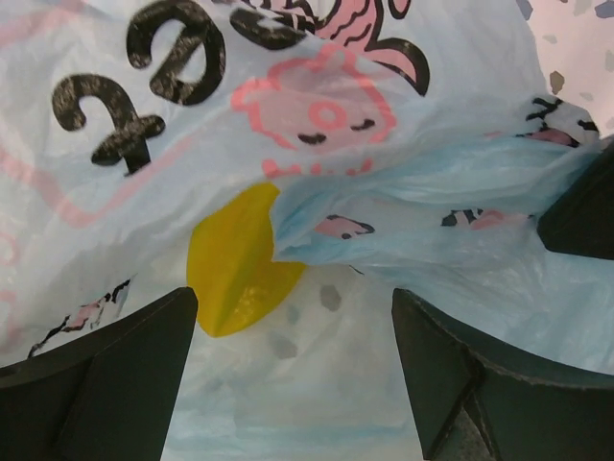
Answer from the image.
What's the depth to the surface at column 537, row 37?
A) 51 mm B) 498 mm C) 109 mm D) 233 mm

D

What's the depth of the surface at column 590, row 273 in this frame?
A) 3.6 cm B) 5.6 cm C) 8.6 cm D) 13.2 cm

D

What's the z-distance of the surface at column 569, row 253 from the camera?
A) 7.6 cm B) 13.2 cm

B

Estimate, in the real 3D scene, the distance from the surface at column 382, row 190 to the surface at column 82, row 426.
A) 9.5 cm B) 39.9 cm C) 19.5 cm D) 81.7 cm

A

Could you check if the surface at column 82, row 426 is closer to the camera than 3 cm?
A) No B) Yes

A

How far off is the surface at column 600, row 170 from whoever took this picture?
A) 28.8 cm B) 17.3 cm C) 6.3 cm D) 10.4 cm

D

